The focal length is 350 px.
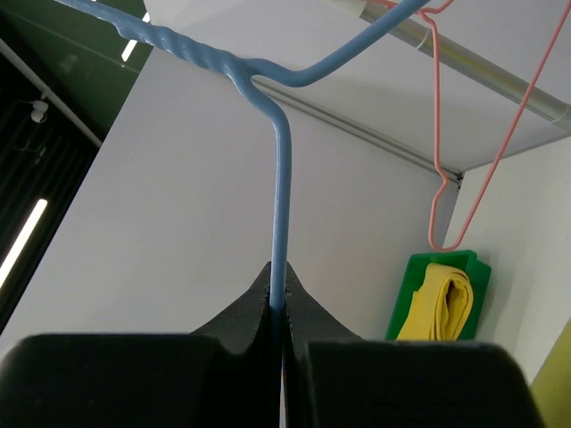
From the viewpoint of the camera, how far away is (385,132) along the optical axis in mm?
970

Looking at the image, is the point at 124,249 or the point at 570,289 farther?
the point at 124,249

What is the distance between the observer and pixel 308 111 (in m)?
0.976

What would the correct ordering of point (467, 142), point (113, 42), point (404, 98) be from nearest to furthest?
point (404, 98), point (467, 142), point (113, 42)

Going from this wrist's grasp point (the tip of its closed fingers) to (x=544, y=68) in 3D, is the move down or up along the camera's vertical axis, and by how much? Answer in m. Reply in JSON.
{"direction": "up", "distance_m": 0.270}

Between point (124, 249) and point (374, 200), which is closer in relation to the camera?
point (124, 249)

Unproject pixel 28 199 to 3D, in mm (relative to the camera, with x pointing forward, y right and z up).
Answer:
(2677, -1994, 137)

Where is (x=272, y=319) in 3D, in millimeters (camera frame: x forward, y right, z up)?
(86, -3, -25)

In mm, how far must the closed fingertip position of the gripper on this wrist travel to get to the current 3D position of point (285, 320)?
64

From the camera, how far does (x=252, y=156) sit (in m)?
0.950

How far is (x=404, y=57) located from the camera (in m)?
0.677

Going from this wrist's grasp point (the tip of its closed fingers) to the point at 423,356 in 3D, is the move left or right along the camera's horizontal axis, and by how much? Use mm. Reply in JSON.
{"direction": "right", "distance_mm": 17}

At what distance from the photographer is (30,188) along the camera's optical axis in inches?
104.53

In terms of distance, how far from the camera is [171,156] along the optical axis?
916 mm

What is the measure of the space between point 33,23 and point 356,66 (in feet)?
5.793

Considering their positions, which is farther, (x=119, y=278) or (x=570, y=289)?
(x=119, y=278)

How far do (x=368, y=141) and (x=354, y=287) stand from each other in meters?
0.415

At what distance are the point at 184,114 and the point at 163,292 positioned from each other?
0.470 meters

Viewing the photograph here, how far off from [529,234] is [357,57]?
1.624ft

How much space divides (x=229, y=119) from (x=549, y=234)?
0.769m

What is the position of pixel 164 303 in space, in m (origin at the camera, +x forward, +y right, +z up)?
(0.870, -0.302, -0.216)

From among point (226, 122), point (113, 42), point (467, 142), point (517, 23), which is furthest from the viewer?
point (113, 42)

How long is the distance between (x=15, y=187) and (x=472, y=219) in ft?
9.745

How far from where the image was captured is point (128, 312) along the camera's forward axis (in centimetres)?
85.4

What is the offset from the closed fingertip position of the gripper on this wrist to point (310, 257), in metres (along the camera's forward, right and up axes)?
(0.794, 0.070, -0.088)

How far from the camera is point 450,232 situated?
0.930 metres

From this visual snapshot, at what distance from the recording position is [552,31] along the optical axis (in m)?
0.519
